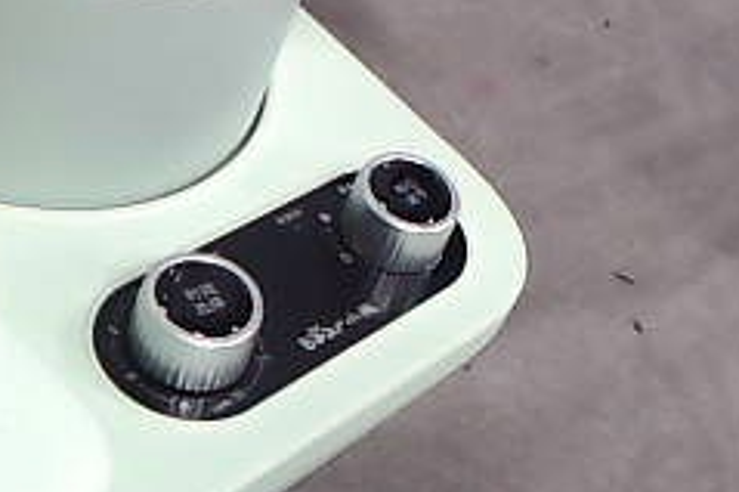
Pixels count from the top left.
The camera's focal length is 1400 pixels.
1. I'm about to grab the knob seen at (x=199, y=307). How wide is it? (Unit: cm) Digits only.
3
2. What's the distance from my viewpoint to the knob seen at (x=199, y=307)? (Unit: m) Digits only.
0.37
